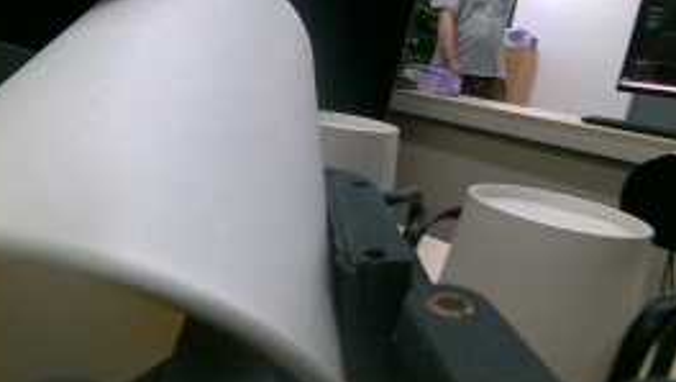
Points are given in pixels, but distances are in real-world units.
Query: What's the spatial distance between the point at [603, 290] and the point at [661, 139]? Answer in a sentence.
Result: Between the point at [603, 290] and the point at [661, 139], the distance is 1.55 m.
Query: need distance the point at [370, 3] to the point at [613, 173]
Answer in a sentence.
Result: Going straight from the point at [370, 3] to the point at [613, 173] covers 0.78 m.
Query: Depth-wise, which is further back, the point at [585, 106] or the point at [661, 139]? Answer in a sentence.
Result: Between the point at [661, 139] and the point at [585, 106], the one that lies farther from the camera is the point at [585, 106].
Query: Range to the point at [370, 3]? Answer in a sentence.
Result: From the lens, the point at [370, 3] is about 1.57 m away.
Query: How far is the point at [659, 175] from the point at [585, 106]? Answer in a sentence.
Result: Measured in 3D, the distance from the point at [659, 175] to the point at [585, 106] is 2.29 m.
